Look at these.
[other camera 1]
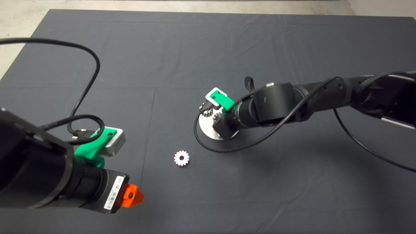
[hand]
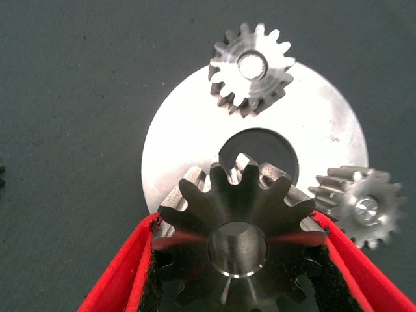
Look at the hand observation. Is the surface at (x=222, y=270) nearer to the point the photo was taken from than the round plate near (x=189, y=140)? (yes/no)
Yes
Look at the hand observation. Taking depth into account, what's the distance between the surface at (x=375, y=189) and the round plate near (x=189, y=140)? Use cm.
Approximately 10.3 cm.
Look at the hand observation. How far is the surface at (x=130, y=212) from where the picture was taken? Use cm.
The surface at (x=130, y=212) sits about 15.1 cm away.
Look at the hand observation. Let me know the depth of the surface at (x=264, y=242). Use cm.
7.3 cm.
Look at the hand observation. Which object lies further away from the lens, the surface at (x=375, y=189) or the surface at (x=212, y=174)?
I'd go with the surface at (x=375, y=189).
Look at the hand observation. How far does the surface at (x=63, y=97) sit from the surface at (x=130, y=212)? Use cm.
Roughly 8.0 cm.
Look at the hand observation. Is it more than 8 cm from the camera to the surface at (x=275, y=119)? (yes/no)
Yes
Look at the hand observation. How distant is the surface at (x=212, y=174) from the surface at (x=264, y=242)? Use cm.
2.6 cm
